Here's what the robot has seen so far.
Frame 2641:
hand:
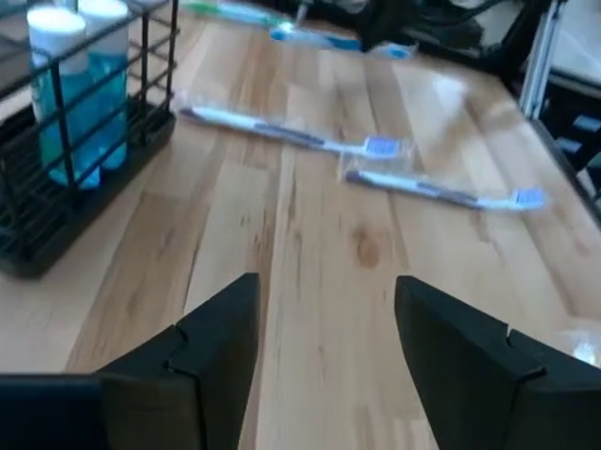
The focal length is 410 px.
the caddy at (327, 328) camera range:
23 centimeters
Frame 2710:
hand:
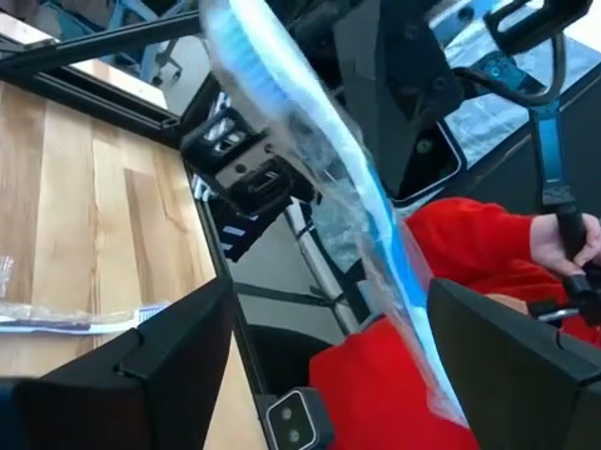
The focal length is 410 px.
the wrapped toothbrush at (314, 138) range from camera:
11 centimeters
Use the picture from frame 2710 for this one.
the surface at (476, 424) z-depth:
8 centimeters
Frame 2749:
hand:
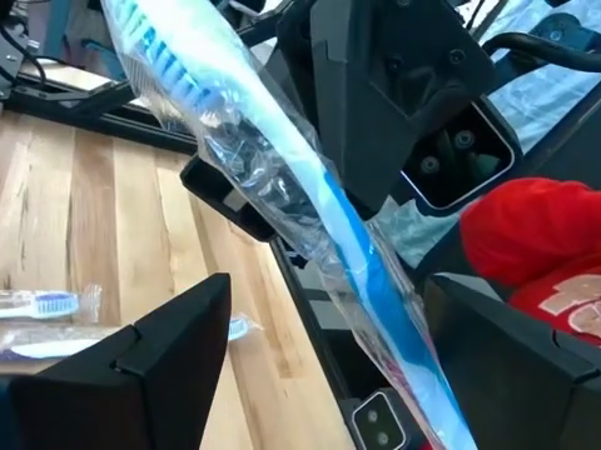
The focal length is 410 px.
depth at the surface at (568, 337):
7 centimeters
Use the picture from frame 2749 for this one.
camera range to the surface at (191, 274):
40 centimeters
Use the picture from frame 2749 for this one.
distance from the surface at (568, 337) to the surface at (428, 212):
13 centimeters
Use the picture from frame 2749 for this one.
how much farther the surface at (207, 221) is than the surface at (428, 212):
28 centimeters
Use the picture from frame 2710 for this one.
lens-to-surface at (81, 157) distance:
44 centimeters
